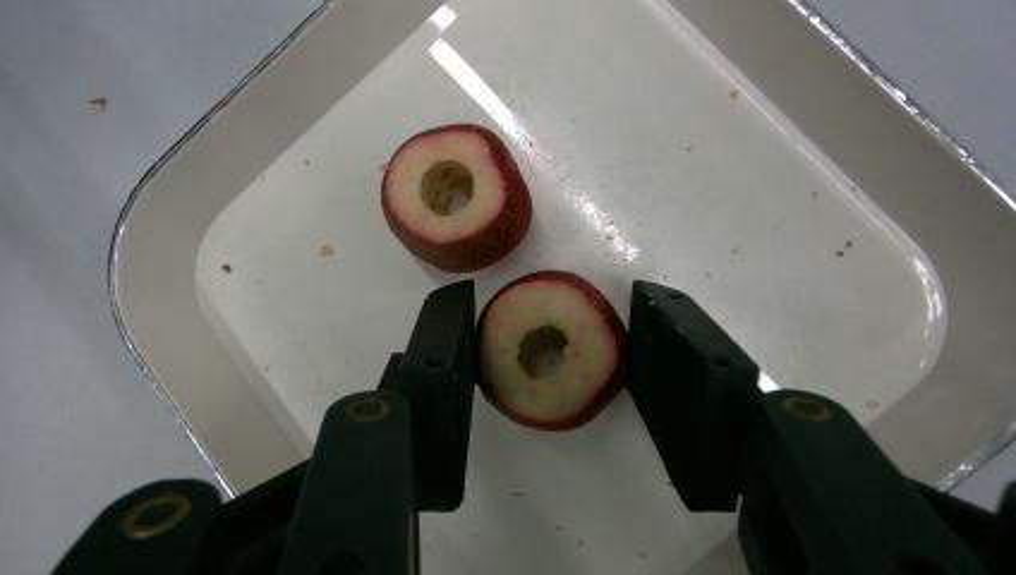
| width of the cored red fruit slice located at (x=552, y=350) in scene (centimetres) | 2.2 |
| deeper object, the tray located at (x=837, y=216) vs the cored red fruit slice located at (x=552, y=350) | tray |
